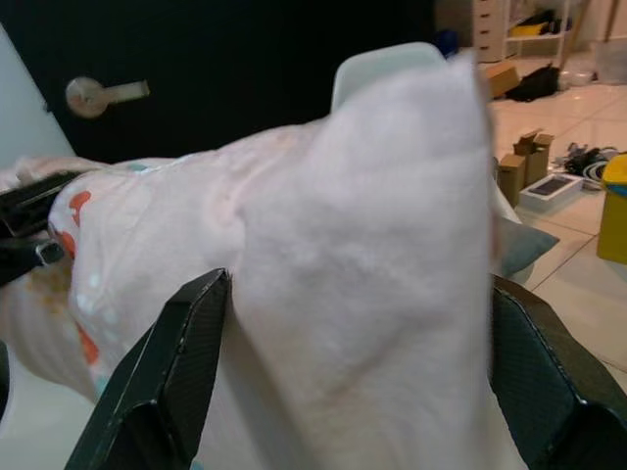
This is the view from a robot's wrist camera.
Q1. How far does the camera sit from point (419, 332)? No need to be exact.
A1. Approximately 0.08 m

Q2. Does the gap between the lens and the pillow located at (362, 255) exceed 0.2 m?
A2. No

Q3. From where this photo was taken, how far away is point (519, 417)? No need to be exact.
A3. Approximately 0.08 m

Q4. Let me know the depth of point (244, 160). No need to be exact.
A4. Approximately 0.13 m

